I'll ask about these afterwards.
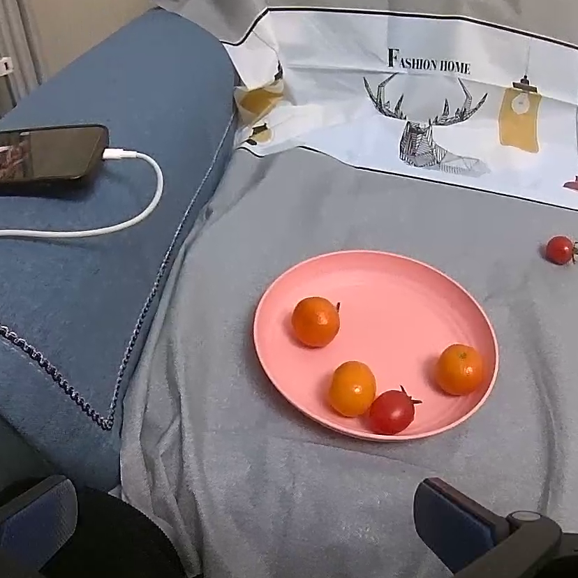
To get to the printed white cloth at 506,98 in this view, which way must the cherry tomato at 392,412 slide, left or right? right
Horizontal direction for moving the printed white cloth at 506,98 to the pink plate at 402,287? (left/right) left
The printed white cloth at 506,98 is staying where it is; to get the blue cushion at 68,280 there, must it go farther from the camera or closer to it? farther
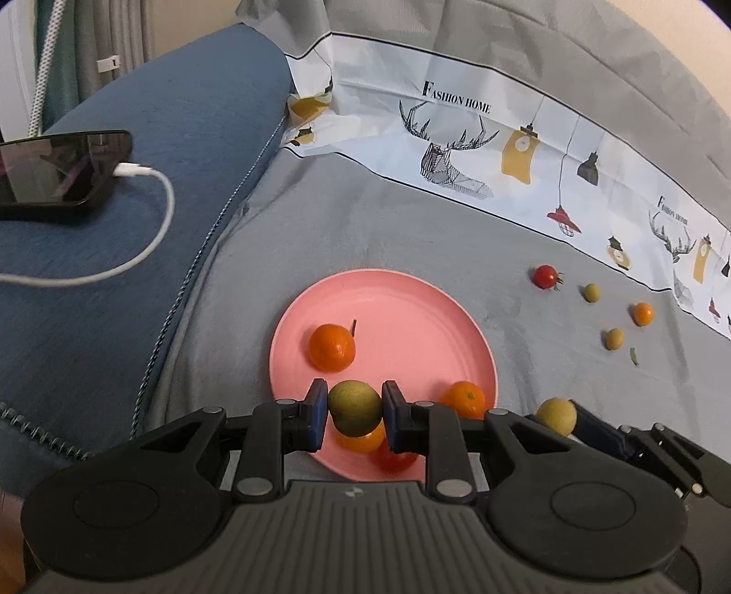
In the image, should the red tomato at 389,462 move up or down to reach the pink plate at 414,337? up
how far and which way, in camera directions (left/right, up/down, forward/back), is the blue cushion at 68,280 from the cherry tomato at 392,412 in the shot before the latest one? left: 0.212 m, up: 0.086 m and back: 0.051 m
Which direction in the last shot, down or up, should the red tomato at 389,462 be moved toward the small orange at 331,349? up
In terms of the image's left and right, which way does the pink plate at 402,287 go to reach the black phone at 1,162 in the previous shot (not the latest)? left
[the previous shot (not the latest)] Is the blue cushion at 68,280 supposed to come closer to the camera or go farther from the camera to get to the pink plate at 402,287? farther
